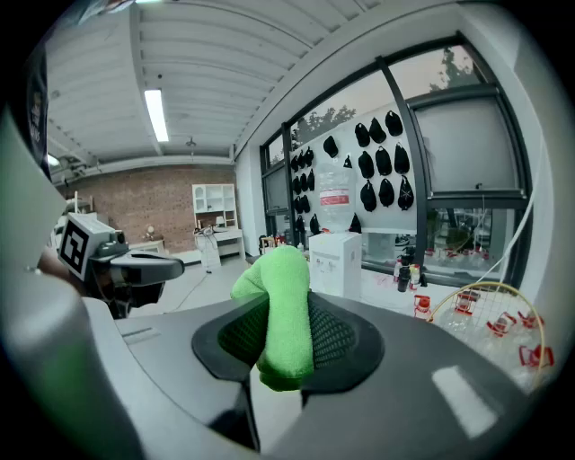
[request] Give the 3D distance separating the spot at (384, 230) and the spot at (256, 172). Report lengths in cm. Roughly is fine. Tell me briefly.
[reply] The distance is about 259 cm.
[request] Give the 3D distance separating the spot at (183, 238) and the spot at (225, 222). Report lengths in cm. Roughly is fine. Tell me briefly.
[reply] The distance is about 114 cm.
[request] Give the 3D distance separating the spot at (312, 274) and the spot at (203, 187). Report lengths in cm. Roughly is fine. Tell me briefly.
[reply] The distance is about 319 cm.
